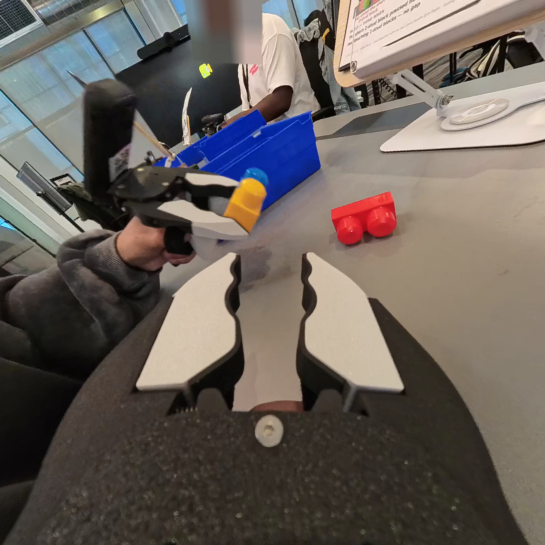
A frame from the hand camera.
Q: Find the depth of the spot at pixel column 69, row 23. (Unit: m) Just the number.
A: 3.261
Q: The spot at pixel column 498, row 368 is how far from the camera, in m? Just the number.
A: 0.127
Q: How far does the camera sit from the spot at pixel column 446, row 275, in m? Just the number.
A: 0.181
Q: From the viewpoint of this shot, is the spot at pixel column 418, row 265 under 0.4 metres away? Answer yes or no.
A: Yes
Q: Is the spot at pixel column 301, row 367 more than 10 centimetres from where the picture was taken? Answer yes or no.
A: No
